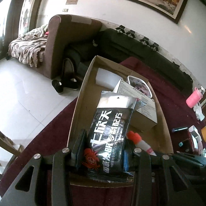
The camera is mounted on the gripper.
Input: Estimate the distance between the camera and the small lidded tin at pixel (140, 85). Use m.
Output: around 0.256 metres
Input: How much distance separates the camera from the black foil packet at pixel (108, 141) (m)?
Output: around 0.086 metres
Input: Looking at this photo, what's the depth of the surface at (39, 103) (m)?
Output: around 0.955 metres
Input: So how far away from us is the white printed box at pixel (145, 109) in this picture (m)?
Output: around 0.169 metres
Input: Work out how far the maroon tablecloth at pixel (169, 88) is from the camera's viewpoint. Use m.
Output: around 0.484 metres
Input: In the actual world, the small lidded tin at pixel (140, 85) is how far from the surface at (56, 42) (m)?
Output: around 1.050 metres
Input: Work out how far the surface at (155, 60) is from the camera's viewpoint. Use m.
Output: around 1.209 metres
